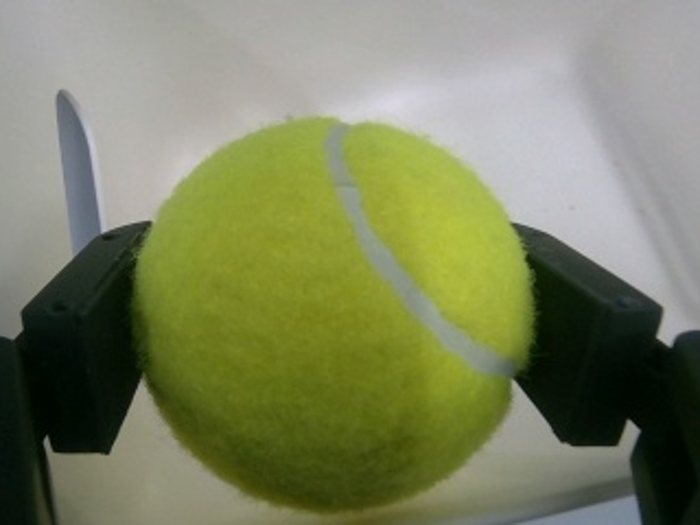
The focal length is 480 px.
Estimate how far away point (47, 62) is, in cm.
13.8
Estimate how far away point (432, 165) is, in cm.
7.7
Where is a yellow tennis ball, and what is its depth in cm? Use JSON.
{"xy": [333, 292], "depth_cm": 6.5}
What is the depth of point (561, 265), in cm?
8.2
